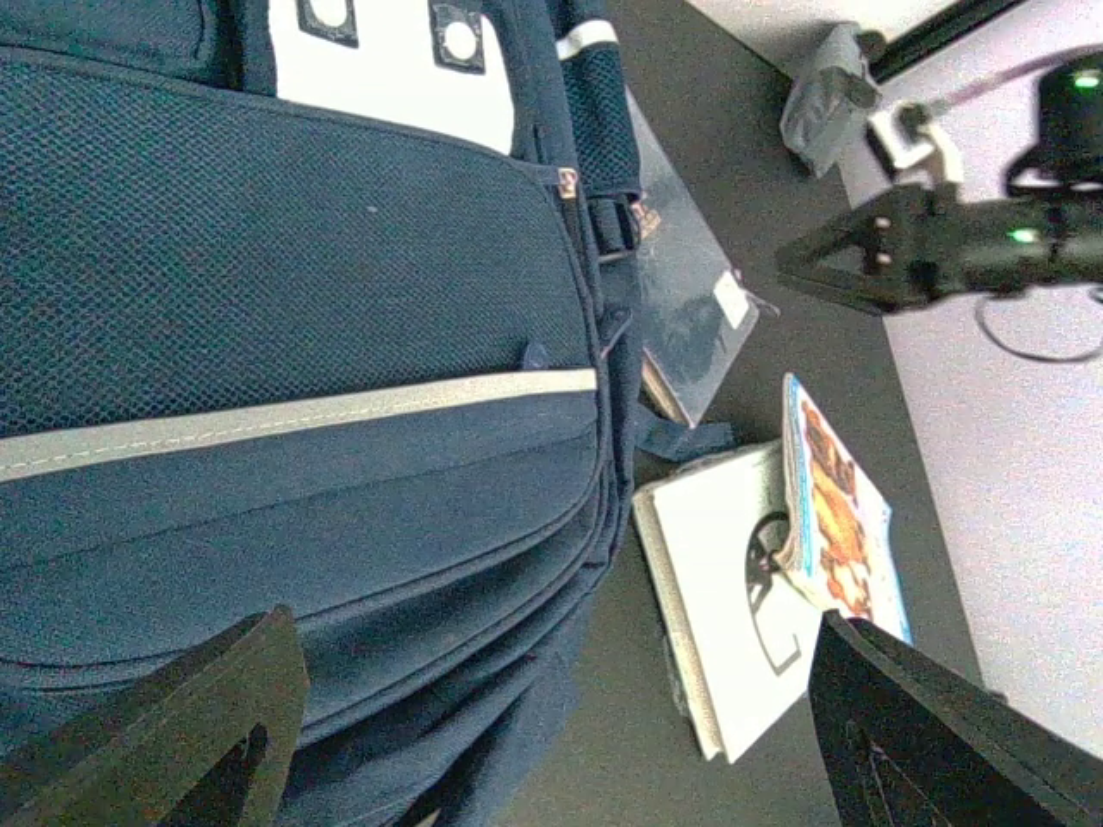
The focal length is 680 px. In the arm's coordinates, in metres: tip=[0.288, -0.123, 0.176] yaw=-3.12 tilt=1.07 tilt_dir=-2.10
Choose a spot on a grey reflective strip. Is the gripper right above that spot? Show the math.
Grey reflective strip: pixel (47, 452)
Spot straight below the gripper: (271, 670)
Error right in the picture ~ -0.057 m
Error up in the picture ~ 0.042 m
Picture right, in the arm's axes = (cos(yaw), sin(yaw)) = (cos(-3.12), sin(-3.12)) = (-1.000, -0.022)
Picture up, in the arm's axes = (-sin(yaw), cos(yaw)) = (0.022, -1.000)
Move = error right * picture right + error up * picture up = -0.057 * (-1.000, -0.022) + 0.042 * (0.022, -1.000) = (0.058, -0.041) m
Target = tip + move = (0.288, -0.123) + (0.058, -0.041) = (0.346, -0.164) m
Length of the move = sqrt(0.058**2 + (-0.041)**2) = 0.071 m
Lined up (within 0.02 m)? 0.071 >= 0.02, so no
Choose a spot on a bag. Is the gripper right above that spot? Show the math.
Bag: pixel (319, 366)
Spot straight below the gripper: (271, 670)
Error right in the picture ~ 0.001 m
Error up in the picture ~ 0.086 m
Picture right, in the arm's axes = (cos(yaw), sin(yaw)) = (cos(-3.12), sin(-3.12)) = (-1.000, -0.022)
Picture up, in the arm's axes = (-sin(yaw), cos(yaw)) = (0.022, -1.000)
Move = error right * picture right + error up * picture up = 0.001 * (-1.000, -0.022) + 0.086 * (0.022, -1.000) = (0.001, -0.086) m
Target = tip + move = (0.288, -0.123) + (0.001, -0.086) = (0.289, -0.209) m
Length of the move = sqrt(0.001**2 + (-0.086)**2) = 0.086 m
Lined up (within 0.02 m)? 0.086 >= 0.02, so no
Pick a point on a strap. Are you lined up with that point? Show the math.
Strap: pixel (673, 440)
Spot straight below the gripper: (271, 670)
Error right in the picture ~ 0.242 m
Error up in the picture ~ 0.141 m
Picture right, in the arm's axes = (cos(yaw), sin(yaw)) = (cos(-3.12), sin(-3.12)) = (-1.000, -0.022)
Picture up, in the arm's axes = (-sin(yaw), cos(yaw)) = (0.022, -1.000)
Move = error right * picture right + error up * picture up = 0.242 * (-1.000, -0.022) + 0.141 * (0.022, -1.000) = (-0.239, -0.146) m
Target = tip + move = (0.288, -0.123) + (-0.239, -0.146) = (0.049, -0.269) m
Length of the move = sqrt((-0.239)**2 + (-0.146)**2) = 0.280 m
Lined up (within 0.02 m)? 0.280 >= 0.02, so no
